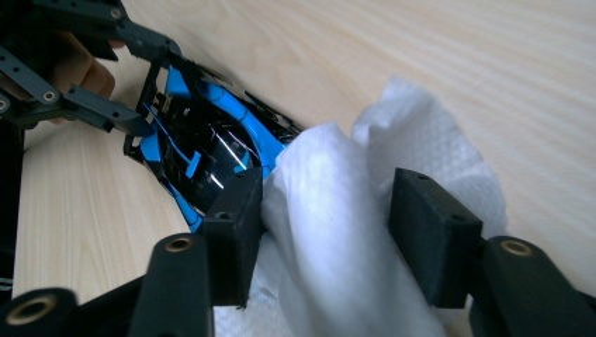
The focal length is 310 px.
- So how far away from us is the spot at pixel (331, 238) in this picture? No need to be exact.
- The range from the camera to the spot at pixel (331, 238) is 78 millimetres.
- how far is it the spot at pixel (96, 136) to the spot at pixel (85, 289)
No need to be exact.
- The actual distance between the spot at pixel (96, 136) and the spot at pixel (85, 289) is close to 142 millimetres.
- Could you check which is nearer to the camera, the spot at pixel (72, 68) or the spot at pixel (443, 103)?
- The nearer to the camera, of the spot at pixel (72, 68) and the spot at pixel (443, 103), is the spot at pixel (443, 103).
- Tell me how far into the scene the spot at pixel (85, 289) sits, measured from the camera. No need to be exact.
- From the lens, the spot at pixel (85, 289) is about 185 millimetres away.
- Compare the spot at pixel (456, 122) with the spot at pixel (96, 136): which one is closer to the camera?
- Between the spot at pixel (456, 122) and the spot at pixel (96, 136), the lens is nearest to the spot at pixel (456, 122).
- In the actual world, the spot at pixel (443, 103) is how far from the spot at pixel (61, 164)? No need to be exact.
- Taking depth into account, the spot at pixel (443, 103) and the spot at pixel (61, 164) are 315 millimetres apart.
- Is the spot at pixel (61, 164) less than 100 millimetres from the camera? Yes or no?
- no
